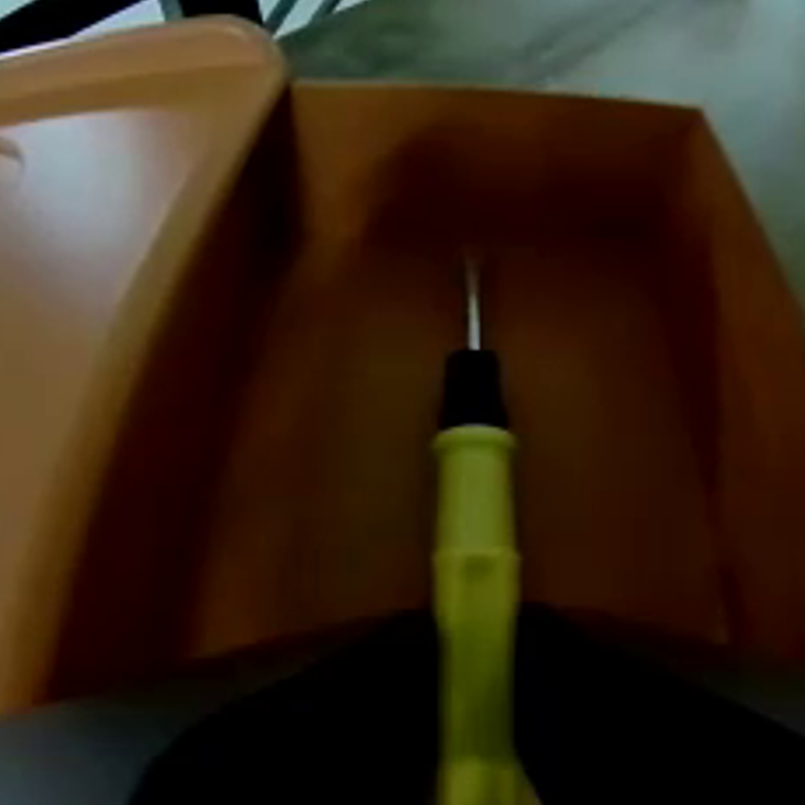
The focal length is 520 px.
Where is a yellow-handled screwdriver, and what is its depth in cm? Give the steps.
Location: (470, 603)
Edge pixels: (432, 586), (519, 586)
Size in pixels = 519 - 432 = 87 px
Actual size: about 1.8 cm
Depth = focal length * actual size / size in pixels = 520 * 1.8 / 87 = 10.8 cm
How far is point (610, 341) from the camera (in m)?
0.146
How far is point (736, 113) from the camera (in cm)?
23.1
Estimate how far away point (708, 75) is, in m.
0.252
